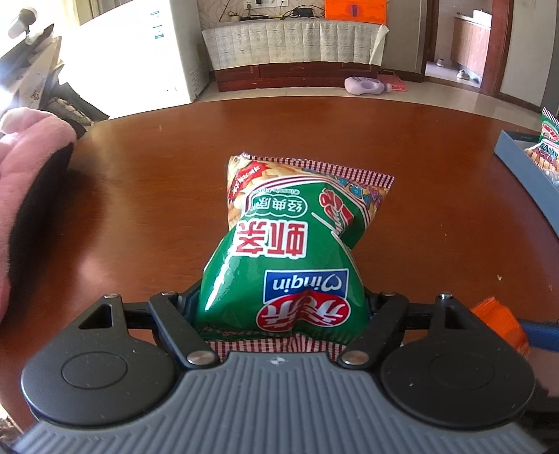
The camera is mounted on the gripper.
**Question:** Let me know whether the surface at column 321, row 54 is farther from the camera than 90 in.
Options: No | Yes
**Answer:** No

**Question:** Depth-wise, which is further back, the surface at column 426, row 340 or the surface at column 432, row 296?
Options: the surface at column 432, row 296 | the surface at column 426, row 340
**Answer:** the surface at column 432, row 296

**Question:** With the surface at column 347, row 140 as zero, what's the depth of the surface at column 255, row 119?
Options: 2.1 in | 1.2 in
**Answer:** 2.1 in

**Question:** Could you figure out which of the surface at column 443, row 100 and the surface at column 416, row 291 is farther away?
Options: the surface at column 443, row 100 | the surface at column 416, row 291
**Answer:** the surface at column 443, row 100

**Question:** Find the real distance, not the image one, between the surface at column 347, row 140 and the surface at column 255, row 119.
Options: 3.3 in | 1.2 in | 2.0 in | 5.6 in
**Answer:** 5.6 in

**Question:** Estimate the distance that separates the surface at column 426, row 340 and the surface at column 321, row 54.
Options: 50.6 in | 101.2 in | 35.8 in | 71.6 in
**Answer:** 71.6 in

